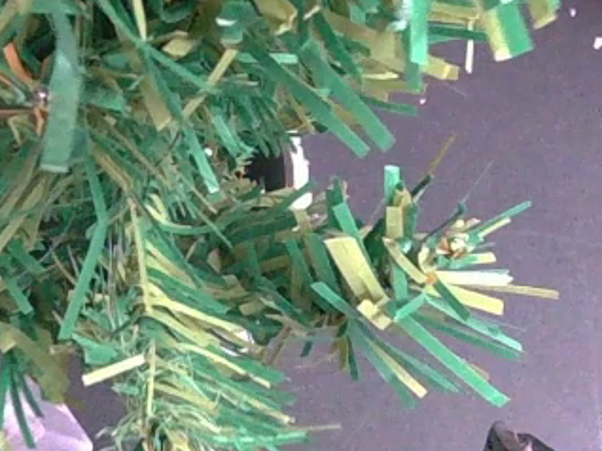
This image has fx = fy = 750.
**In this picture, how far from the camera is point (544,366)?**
Roughly 273 mm.

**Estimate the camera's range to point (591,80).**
315 mm or so.

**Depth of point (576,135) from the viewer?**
Around 306 mm.

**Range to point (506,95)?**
Maybe 312 mm.

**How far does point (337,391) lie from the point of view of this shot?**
It's roughly 270 mm from the lens.

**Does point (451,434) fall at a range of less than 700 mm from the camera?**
Yes.

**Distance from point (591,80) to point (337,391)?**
It comes to 165 mm.

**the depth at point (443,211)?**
294 mm, roughly.

